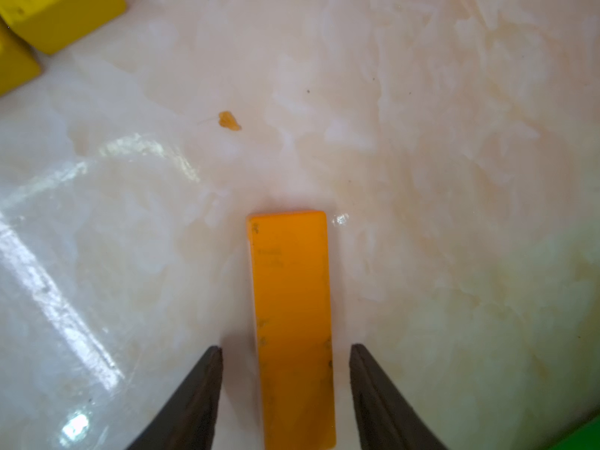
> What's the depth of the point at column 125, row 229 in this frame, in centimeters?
8.5 centimeters
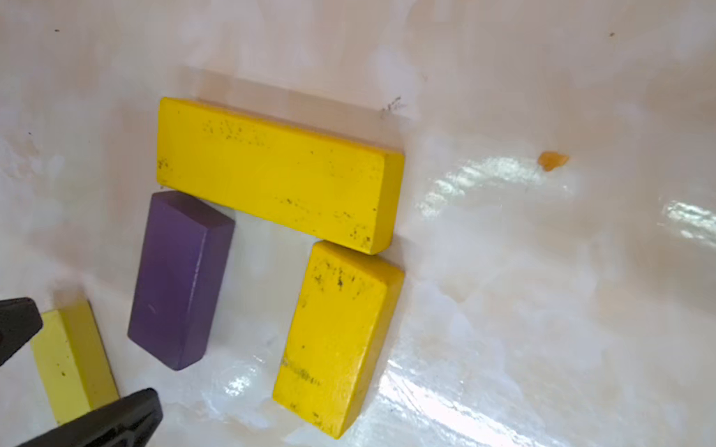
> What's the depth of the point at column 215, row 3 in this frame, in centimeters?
18.4 centimeters
